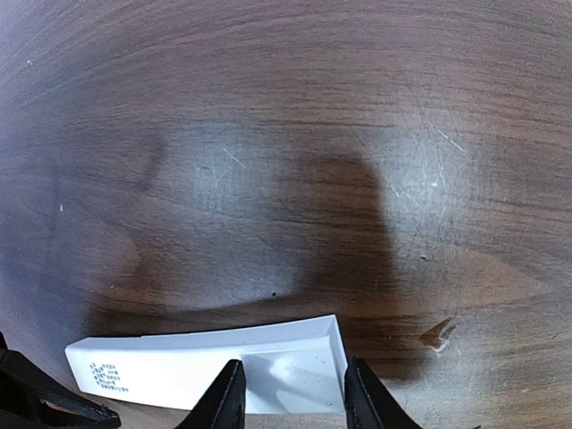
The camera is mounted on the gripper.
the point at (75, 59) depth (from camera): 0.147 meters
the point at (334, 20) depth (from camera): 0.103 meters
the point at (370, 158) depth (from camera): 0.103 meters
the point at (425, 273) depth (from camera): 0.099 meters
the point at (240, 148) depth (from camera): 0.116 meters
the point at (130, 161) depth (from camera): 0.133 meters
